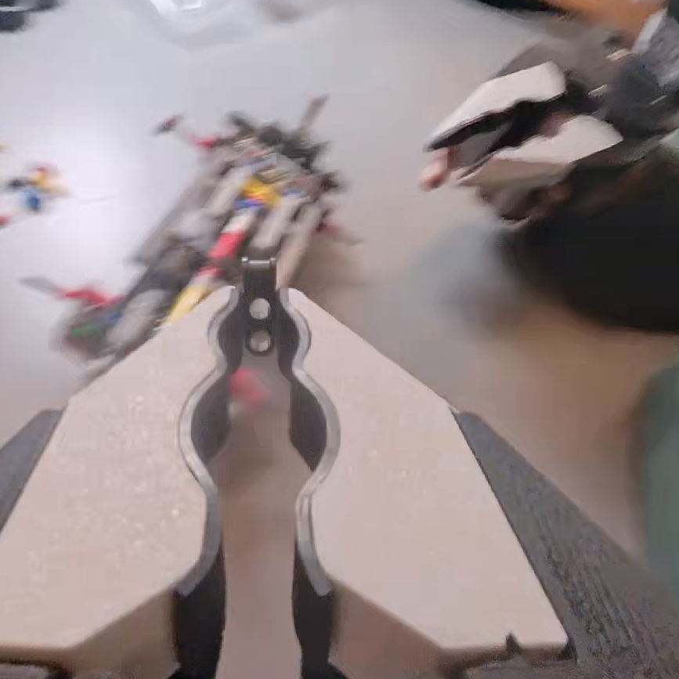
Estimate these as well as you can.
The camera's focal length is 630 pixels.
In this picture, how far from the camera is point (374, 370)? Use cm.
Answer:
10.7 cm
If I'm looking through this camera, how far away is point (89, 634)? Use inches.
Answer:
2.4 in
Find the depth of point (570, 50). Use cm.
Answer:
41.0 cm
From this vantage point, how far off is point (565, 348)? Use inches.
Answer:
17.3 in
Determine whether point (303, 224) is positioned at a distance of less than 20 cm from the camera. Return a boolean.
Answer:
False
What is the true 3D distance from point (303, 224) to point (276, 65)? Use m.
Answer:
0.244 m
